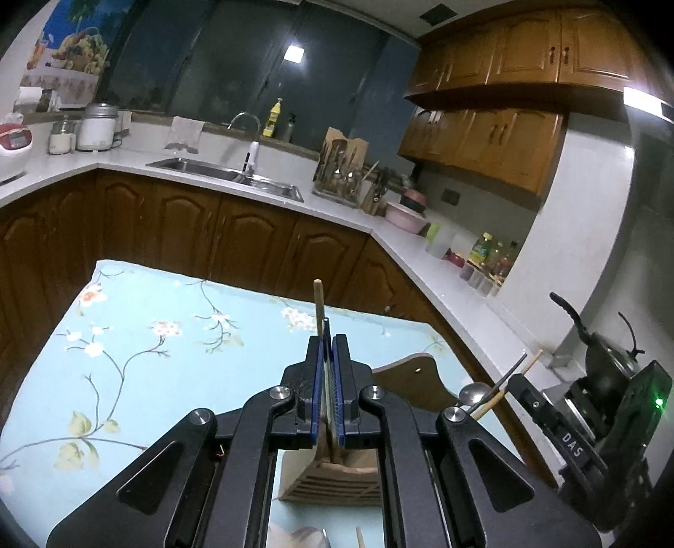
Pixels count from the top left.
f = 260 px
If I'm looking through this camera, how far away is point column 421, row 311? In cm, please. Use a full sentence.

From the lens, point column 421, row 311 is about 77.7 cm away.

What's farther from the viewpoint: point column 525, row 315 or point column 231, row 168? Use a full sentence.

Out of point column 525, row 315 and point column 231, row 168, the one further from the camera is point column 231, row 168.

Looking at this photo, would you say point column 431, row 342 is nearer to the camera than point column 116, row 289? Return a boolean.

false

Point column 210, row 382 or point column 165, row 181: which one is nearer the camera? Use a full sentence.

In the comparison between point column 210, row 382 and point column 165, row 181, the closer to the camera is point column 210, row 382.

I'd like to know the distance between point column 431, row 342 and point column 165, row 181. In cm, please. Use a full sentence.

The distance from point column 431, row 342 to point column 165, row 181 is 117.8 cm.

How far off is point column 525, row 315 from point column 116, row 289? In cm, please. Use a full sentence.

The vector from point column 116, row 289 to point column 525, row 315 has a length of 109.6 cm.

